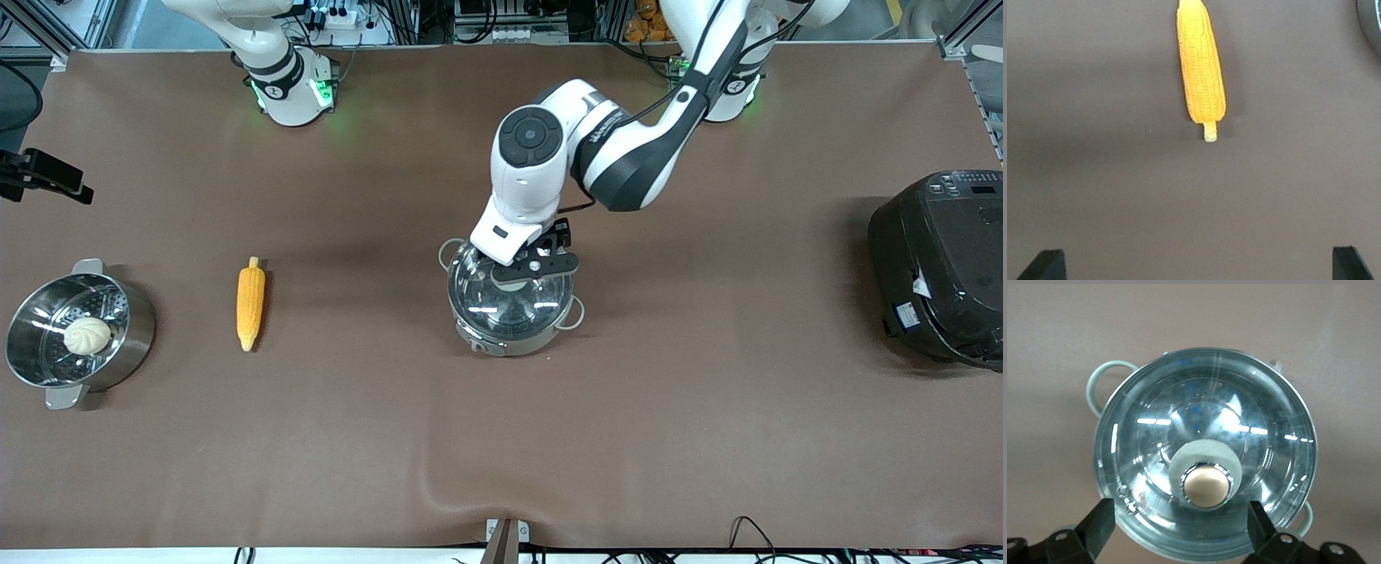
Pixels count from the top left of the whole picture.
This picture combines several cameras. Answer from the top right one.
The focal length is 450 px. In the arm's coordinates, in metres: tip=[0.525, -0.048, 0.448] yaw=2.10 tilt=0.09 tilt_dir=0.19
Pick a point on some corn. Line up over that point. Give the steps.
Corn: at (1202, 63)
Going straight down, the gripper lands at: (1229, 68)
Offset right in the image: about -0.031 m
Offset up in the image: about 0.013 m
Image right, in the arm's axes = (cos(yaw), sin(yaw)) = (cos(2.10), sin(2.10)) = (-0.505, 0.863)
Image up, in the arm's axes = (-sin(yaw), cos(yaw)) = (-0.863, -0.505)
Move = offset right * image right + offset up * image up = -0.031 * (-0.505, 0.863) + 0.013 * (-0.863, -0.505) = (0.004, -0.033) m
Goal = tip + move = (0.525, -0.048) + (0.004, -0.033) = (0.529, -0.081) m
Length of the move = sqrt(0.004^2 + (-0.033)^2) = 0.033 m
Lined up to begin with (within 0.02 m)? 0.033 >= 0.02, so no
